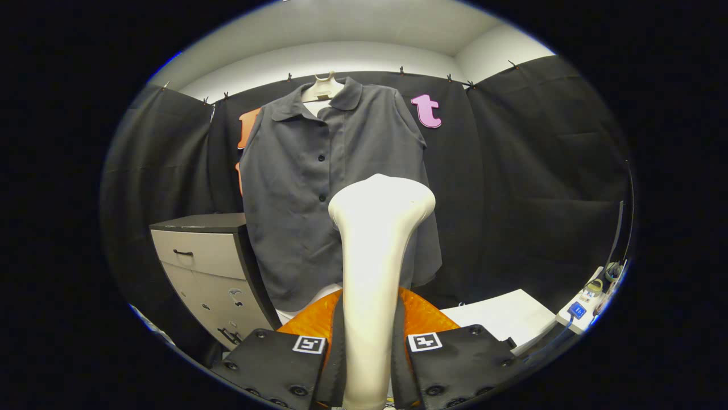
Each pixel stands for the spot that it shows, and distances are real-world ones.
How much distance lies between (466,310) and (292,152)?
0.936m

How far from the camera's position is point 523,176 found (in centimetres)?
71.5

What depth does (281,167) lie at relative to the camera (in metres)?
0.379

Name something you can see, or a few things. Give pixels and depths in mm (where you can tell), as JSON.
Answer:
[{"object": "shirt", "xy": [303, 190], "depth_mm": 383}, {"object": "steamer", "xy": [375, 262], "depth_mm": 115}, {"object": "cabinet", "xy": [210, 267]}]

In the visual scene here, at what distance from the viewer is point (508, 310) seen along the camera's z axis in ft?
1.808

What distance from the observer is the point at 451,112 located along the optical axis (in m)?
0.921

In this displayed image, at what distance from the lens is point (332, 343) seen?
0.066 metres

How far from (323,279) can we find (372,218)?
0.326m

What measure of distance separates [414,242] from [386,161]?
210mm

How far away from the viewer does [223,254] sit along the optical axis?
36.3cm

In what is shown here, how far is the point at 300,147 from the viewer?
0.376 m

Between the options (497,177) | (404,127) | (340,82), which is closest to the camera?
(404,127)

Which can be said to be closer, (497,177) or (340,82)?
(340,82)

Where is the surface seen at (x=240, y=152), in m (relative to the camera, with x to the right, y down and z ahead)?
(-0.838, -0.448, 0.942)

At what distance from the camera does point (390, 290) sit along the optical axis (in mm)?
107

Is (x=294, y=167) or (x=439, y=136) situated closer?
(x=294, y=167)

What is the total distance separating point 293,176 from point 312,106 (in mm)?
213

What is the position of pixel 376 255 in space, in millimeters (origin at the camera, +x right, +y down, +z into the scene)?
(5, 32, 118)
